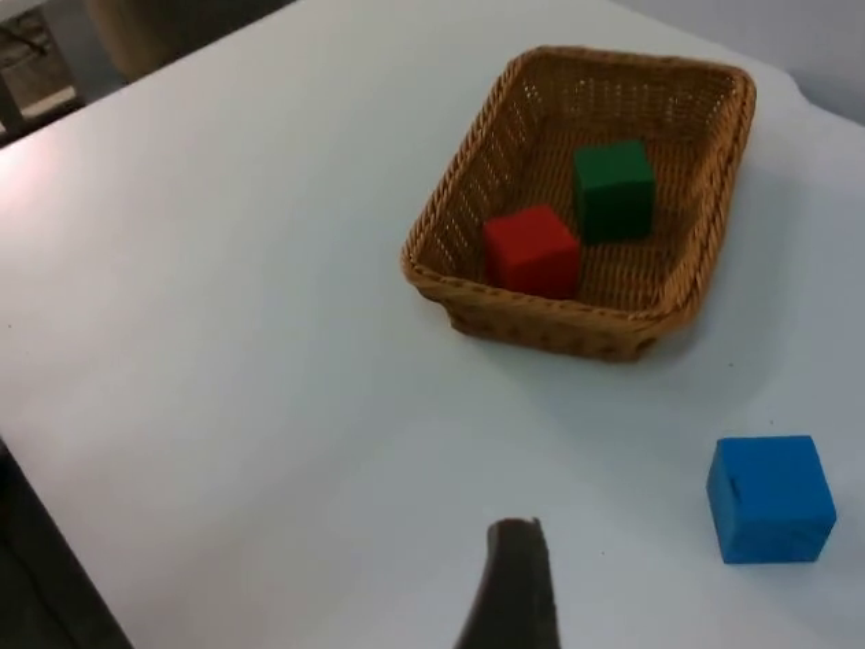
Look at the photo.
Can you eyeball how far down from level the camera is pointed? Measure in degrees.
47

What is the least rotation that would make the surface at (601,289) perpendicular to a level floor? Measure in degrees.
89

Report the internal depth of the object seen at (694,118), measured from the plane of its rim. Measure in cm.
6

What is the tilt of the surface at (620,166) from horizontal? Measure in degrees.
1

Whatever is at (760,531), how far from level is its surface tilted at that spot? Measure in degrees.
88

